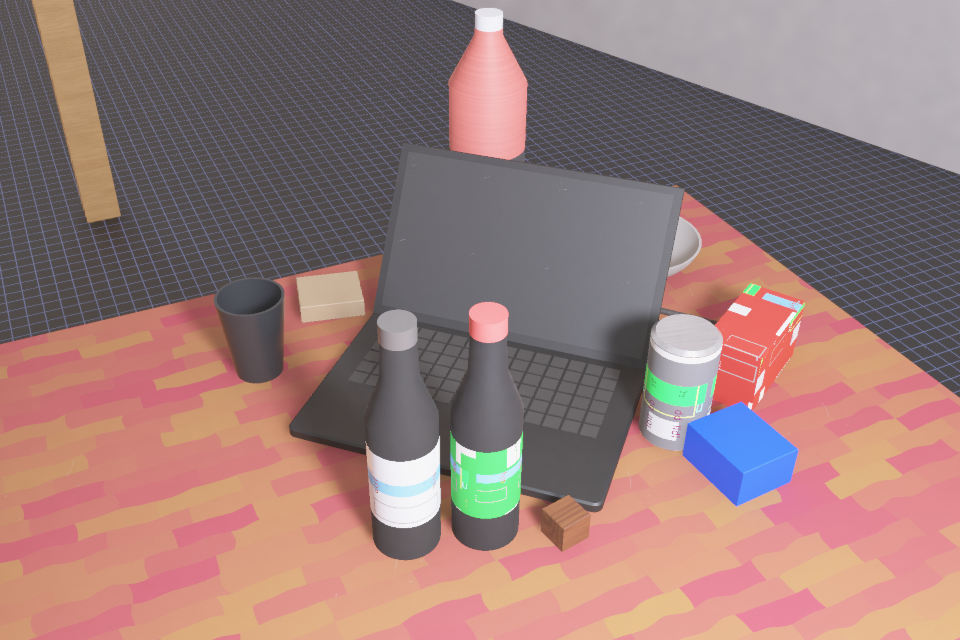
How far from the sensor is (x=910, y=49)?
3.069 m

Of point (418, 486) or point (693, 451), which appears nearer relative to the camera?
point (418, 486)

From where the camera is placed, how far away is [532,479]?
942mm

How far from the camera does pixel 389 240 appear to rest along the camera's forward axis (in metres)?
1.151

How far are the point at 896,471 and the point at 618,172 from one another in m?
2.216

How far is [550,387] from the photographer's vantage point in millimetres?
1050

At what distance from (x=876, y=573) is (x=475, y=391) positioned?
0.383 metres

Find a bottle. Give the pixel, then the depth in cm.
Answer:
(402, 446), 80.1 cm

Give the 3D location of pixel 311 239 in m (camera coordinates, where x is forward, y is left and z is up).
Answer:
(2.769, 0.457, 0.218)

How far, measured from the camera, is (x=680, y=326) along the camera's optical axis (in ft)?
3.124

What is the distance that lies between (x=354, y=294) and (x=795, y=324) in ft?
1.596

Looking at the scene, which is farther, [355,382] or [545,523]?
[355,382]

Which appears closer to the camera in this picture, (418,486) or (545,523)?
(418,486)

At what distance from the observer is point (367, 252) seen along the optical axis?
2.717 meters

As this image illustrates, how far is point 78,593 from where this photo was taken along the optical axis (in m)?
0.845

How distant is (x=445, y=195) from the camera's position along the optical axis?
1.131 m

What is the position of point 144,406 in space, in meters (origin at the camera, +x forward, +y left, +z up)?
(1.039, 0.341, -0.088)

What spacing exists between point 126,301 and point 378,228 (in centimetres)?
69.5
